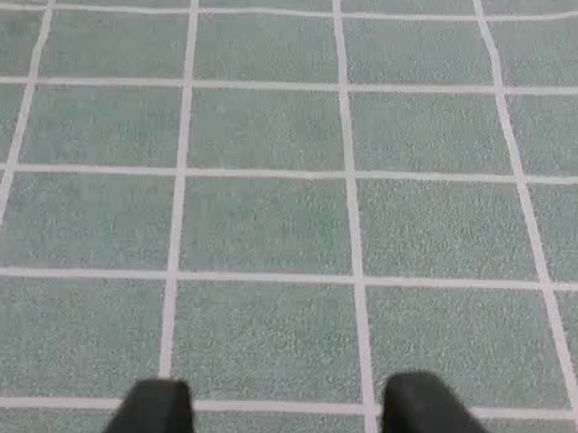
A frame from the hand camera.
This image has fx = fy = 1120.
Input: Between the point at <478, 146> and the point at <139, 354>, what's closest to the camera?
Output: point at <139, 354>
Input: What's the range from the camera to the point at <8, 218>? I need it in centimetres. Number only.
Output: 30.0
Input: Estimate the distance from the camera to the point at <348, 300>. I need it in centimetres. Number only.
Output: 28.7
Input: Distance of the point at <48, 71> from the lens? I need it in centimetres. Number only.
Output: 34.6
Input: Depth to the point at <94, 349>, please. I need it in centimetres. Number only.
Output: 27.1
